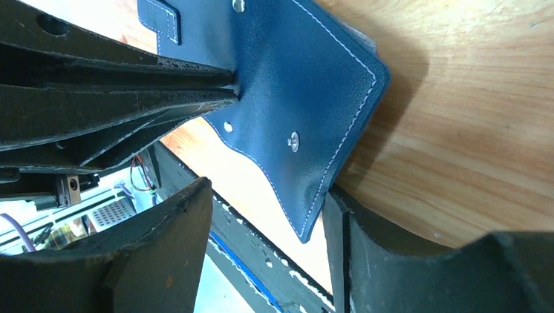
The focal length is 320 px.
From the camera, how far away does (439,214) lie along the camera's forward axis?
0.356 feet

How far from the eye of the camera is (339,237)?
0.321 ft

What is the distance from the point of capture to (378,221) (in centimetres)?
9.2

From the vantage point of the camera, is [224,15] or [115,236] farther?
[224,15]

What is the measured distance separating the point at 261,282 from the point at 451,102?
24.2 cm

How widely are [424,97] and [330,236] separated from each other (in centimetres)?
5.6

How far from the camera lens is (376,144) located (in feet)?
0.388

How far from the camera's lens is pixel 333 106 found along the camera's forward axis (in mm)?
119

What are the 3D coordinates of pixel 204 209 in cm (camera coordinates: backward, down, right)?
(-13.0, 2.1, -2.9)

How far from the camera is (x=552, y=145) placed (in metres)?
0.075

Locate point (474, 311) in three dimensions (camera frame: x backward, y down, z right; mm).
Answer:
(-36, 18, 22)

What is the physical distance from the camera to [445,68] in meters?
0.088

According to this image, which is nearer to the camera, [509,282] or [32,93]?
[509,282]

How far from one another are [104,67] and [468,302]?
134 millimetres

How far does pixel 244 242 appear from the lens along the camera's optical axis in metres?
0.279

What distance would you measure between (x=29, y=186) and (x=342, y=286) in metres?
0.143

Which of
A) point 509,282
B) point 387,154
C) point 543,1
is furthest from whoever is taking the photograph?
point 387,154

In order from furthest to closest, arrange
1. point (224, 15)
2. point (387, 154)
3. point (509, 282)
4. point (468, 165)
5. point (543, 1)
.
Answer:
1. point (224, 15)
2. point (387, 154)
3. point (468, 165)
4. point (543, 1)
5. point (509, 282)

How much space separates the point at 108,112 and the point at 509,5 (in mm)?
126

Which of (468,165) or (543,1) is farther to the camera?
(468,165)

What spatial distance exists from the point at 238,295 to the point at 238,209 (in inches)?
5.57

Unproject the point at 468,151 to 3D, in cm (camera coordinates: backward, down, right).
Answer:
(-9.2, -0.1, 5.6)

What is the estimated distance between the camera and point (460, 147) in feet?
0.306
